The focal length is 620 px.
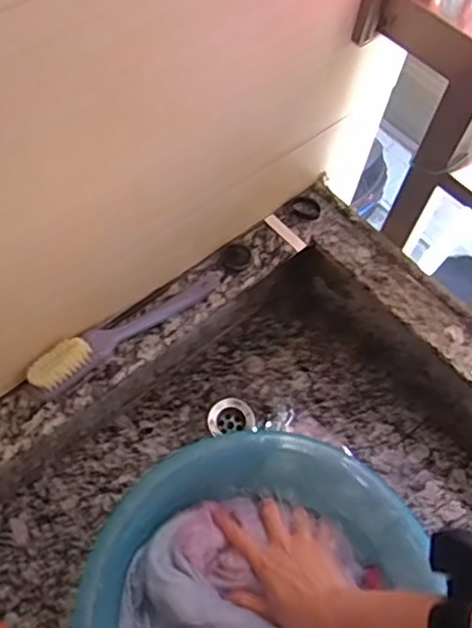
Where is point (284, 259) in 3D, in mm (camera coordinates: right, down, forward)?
(58, -67, 744)

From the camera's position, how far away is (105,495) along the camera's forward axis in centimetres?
76.2

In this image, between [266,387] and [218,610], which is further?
[266,387]

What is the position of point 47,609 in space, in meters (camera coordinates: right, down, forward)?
(-0.204, 0.319, 0.705)

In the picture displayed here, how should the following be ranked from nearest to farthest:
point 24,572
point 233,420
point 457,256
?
1. point 24,572
2. point 233,420
3. point 457,256

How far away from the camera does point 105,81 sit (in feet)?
1.45

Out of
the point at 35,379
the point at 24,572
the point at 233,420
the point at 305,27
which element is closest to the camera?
the point at 305,27

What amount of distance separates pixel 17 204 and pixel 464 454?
63.0 cm

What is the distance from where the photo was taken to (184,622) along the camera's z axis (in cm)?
63.1

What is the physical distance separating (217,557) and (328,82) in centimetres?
52.1

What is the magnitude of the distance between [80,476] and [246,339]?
28.0cm

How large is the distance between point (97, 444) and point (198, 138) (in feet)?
1.35

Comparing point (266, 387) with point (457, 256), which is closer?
point (266, 387)

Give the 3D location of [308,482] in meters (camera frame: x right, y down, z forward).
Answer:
(0.082, 0.190, 0.724)

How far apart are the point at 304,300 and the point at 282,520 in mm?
330

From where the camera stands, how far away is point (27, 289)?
0.56 metres

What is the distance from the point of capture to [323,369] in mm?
857

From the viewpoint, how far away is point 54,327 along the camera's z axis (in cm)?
62.1

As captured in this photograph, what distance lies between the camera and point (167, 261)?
68.2cm

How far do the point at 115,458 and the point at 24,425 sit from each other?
180mm

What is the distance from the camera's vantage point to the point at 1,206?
467mm

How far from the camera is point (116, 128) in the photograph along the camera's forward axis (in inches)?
19.26
